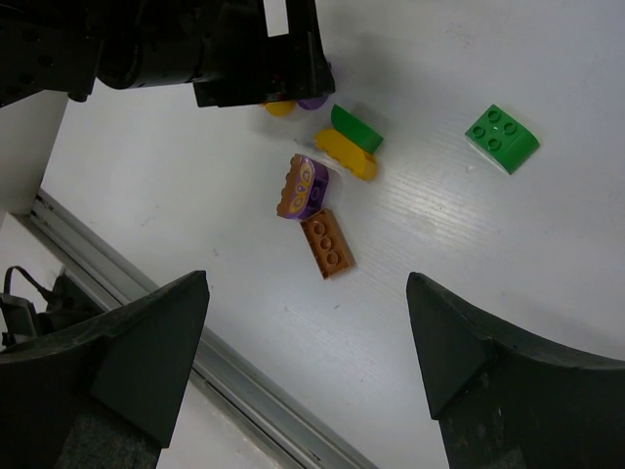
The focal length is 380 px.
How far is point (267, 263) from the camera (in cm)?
41.6
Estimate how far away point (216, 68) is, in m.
0.274
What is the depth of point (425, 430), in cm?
33.3
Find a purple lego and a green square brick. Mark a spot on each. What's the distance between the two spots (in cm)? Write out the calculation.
Purple lego: at (309, 176), depth ≈ 36.4 cm
Green square brick: at (495, 134), depth ≈ 30.3 cm
Offset across the image ≈ 15.2 cm
Depth offset = 36.4 - 30.3 = 6.1 cm
Straight-line distance = √(offset across the image² + depth offset²) = √(15.2² + 6.1²) = 16.4 cm
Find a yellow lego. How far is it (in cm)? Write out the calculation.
Position in the image: (339, 149)
Edge pixels: (318, 133), (375, 174)
Size in the image = √((375 - 318)² + (174 - 133)²) = 70 px
Real size ≈ 6.6 cm
Distance = focal length × real size / size in the image = 380 × 6.6 / 70 = 35.8 cm
